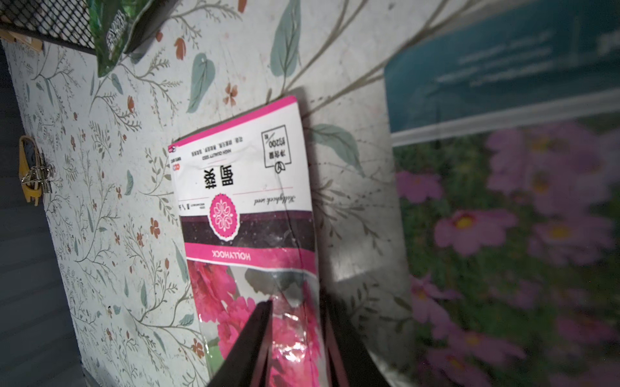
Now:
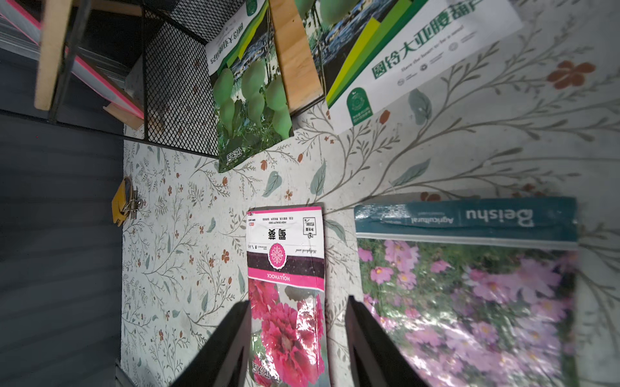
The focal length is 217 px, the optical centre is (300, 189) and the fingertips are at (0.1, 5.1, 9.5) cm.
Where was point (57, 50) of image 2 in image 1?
out of view
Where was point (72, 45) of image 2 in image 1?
out of view
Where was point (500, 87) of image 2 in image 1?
out of view
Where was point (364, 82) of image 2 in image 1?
out of view
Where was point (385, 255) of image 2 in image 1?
[489, 176]
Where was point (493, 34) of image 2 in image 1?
out of view
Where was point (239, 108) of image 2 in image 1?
out of view
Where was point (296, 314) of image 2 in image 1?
[270, 316]
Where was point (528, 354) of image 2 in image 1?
out of view
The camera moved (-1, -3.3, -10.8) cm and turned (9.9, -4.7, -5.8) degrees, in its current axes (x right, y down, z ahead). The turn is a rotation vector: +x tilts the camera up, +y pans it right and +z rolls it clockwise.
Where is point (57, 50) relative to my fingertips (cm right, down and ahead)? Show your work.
In image 1: out of view, so can't triangulate
Depth ~ 12.7 cm
Right of the camera ~ -14.3 cm
Down from the camera ~ -7.6 cm
From the fingertips = (right, down, depth) - fingertips = (-14.3, -7.6, 12.7) - (0.1, 5.1, 9.5) = (-14.4, -12.7, 3.2) cm
Between the fingers? no
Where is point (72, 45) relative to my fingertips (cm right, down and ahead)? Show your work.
In image 1: out of view, so can't triangulate
Depth ~ 12.0 cm
Right of the camera ~ -12.6 cm
Down from the camera ~ -7.5 cm
From the fingertips = (right, down, depth) - fingertips = (-12.6, -7.5, 12.0) - (0.1, 5.1, 9.5) = (-12.7, -12.6, 2.5) cm
Between the fingers? no
